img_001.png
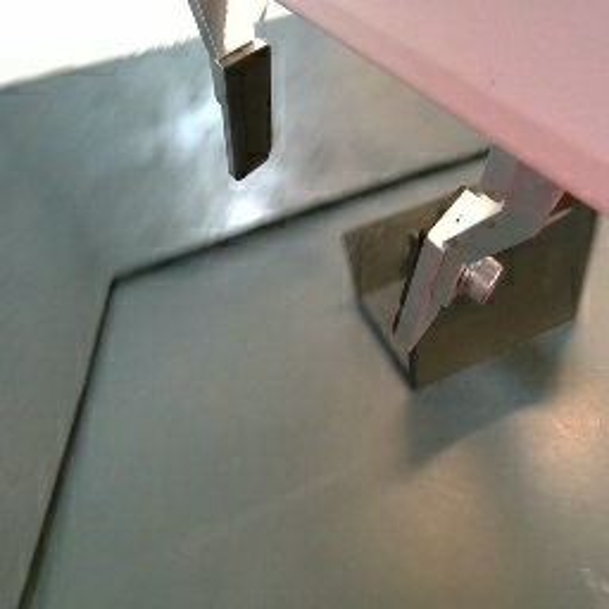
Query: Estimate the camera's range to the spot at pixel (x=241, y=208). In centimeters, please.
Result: Looking through the camera, the spot at pixel (x=241, y=208) is about 39.7cm away.
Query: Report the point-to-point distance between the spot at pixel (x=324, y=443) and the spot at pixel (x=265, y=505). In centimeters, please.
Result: distance from the spot at pixel (x=324, y=443) to the spot at pixel (x=265, y=505) is roughly 4.1cm
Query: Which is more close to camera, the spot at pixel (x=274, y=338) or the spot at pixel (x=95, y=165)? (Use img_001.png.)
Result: From the camera's viewpoint, the closer of the spot at pixel (x=274, y=338) and the spot at pixel (x=95, y=165) is the spot at pixel (x=274, y=338).
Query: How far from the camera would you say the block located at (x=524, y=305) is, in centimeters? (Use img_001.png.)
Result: Measured from the camera, the block located at (x=524, y=305) is 22.0cm away.
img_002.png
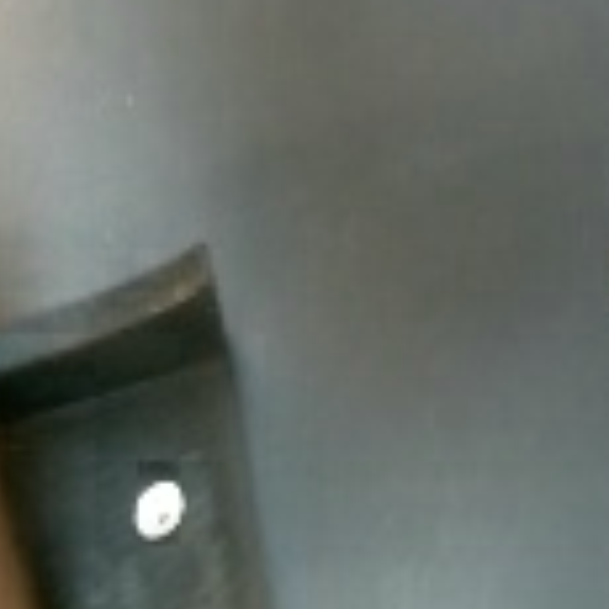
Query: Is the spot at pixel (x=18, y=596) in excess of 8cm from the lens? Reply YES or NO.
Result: YES.
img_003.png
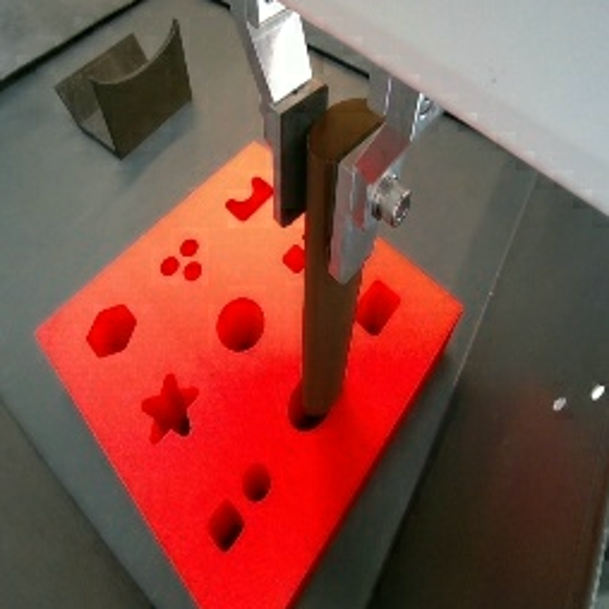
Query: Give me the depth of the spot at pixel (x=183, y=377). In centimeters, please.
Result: The z-distance from the camera to the spot at pixel (x=183, y=377) is 25.7cm.
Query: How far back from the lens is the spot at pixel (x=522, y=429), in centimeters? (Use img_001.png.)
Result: The z-distance from the camera to the spot at pixel (x=522, y=429) is 19.0cm.
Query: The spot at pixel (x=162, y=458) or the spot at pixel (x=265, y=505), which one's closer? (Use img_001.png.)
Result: Of the spot at pixel (x=265, y=505) and the spot at pixel (x=162, y=458), nearest the camera position is the spot at pixel (x=265, y=505).
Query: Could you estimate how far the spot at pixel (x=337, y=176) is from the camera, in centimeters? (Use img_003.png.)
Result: The spot at pixel (x=337, y=176) appears at a camera distance of 12.3cm.
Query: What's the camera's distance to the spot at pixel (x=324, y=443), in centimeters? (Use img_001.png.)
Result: The distance between the camera and the spot at pixel (x=324, y=443) comes out to 20.5cm.
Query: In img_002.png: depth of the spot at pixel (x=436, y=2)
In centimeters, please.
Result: The spot at pixel (x=436, y=2) is at a depth of 24.9cm.
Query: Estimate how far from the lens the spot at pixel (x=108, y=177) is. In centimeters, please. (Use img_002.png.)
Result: The spot at pixel (x=108, y=177) sits 23.7cm from the camera.
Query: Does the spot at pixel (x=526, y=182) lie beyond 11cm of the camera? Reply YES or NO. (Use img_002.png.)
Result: YES.
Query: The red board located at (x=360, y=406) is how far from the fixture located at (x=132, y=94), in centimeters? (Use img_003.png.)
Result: Taking depth into account, the fixture located at (x=132, y=94) and the red board located at (x=360, y=406) are 36.9cm apart.
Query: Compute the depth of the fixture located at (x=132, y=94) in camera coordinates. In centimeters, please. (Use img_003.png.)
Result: The fixture located at (x=132, y=94) sits 42.1cm from the camera.
